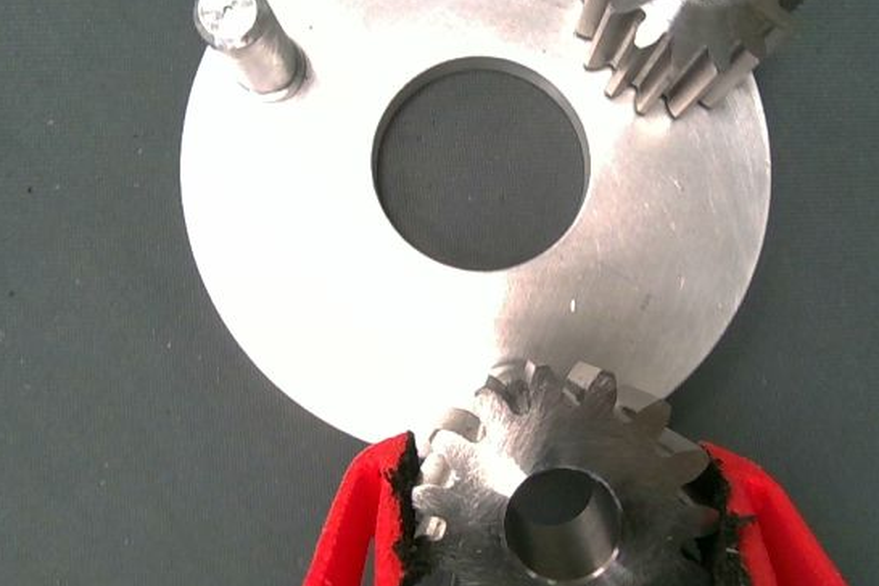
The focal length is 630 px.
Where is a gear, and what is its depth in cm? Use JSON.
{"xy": [557, 536], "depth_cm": 8.7}
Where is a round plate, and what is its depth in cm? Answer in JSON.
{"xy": [337, 303], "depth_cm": 13.7}
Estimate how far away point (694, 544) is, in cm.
8.1
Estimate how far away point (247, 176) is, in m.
0.137
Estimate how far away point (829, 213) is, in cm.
15.0
